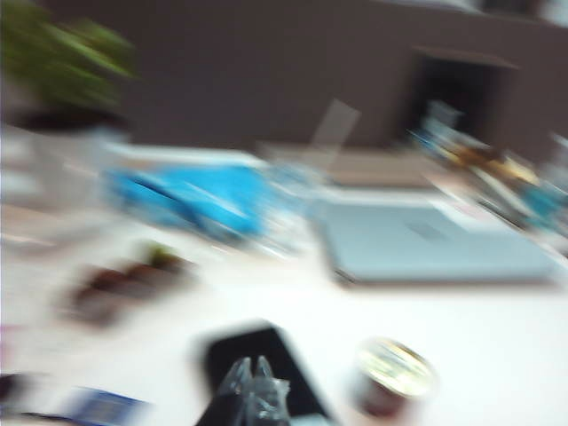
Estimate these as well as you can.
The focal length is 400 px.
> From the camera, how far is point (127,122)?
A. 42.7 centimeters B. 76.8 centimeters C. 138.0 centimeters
B.
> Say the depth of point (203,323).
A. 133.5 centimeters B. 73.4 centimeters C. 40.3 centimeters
C.
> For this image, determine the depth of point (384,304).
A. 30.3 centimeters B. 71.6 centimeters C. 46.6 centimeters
C.
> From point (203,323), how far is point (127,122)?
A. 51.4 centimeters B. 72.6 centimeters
A.
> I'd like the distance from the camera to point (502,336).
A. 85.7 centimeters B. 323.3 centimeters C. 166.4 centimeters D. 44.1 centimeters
D.
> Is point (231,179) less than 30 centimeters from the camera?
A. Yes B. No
B.
